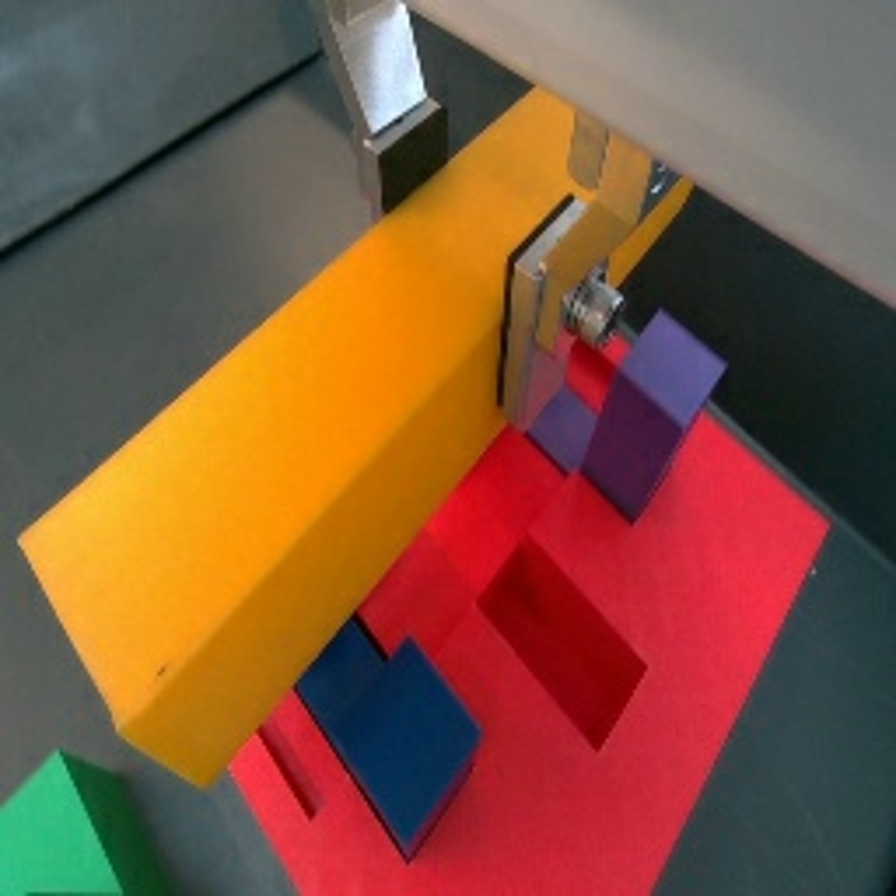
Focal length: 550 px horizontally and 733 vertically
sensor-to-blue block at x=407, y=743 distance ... 5.6 inches.
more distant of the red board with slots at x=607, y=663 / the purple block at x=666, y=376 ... The red board with slots.
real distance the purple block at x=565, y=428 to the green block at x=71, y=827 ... 9.3 inches.
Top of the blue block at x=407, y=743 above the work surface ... 4.6 inches.
